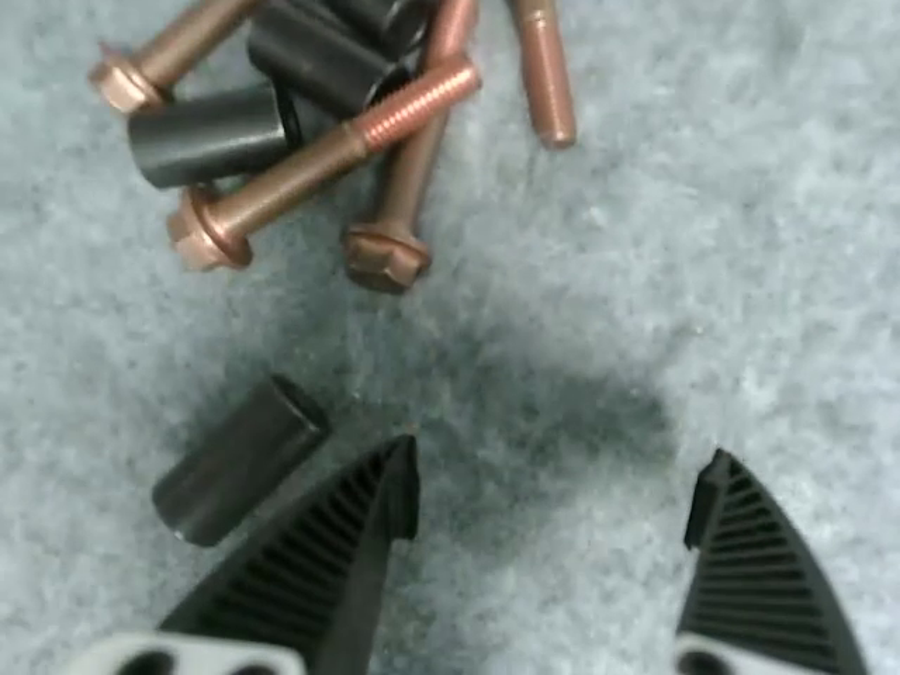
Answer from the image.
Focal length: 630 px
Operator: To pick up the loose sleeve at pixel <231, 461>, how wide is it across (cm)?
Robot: 1.7 centimetres
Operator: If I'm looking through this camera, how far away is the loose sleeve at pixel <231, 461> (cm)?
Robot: 12.7 centimetres
